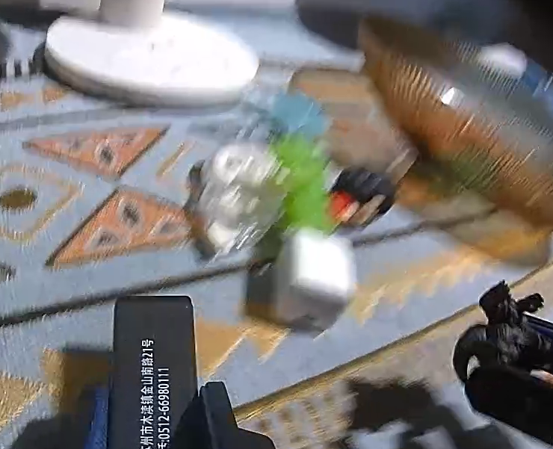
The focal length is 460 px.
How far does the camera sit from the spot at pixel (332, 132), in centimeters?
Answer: 32.9 centimeters
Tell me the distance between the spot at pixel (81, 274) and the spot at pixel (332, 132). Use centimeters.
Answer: 21.9 centimeters
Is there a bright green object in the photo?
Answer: Yes, there is a bright green object near the middle.
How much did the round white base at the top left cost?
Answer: The photo can't show what the round white base cost.
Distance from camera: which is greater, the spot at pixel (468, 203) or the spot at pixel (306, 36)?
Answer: the spot at pixel (306, 36)
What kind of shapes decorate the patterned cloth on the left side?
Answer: The cloth is decorated with geometric shapes, including orange-red triangles.
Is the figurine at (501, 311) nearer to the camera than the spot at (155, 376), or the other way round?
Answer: the spot at (155, 376)
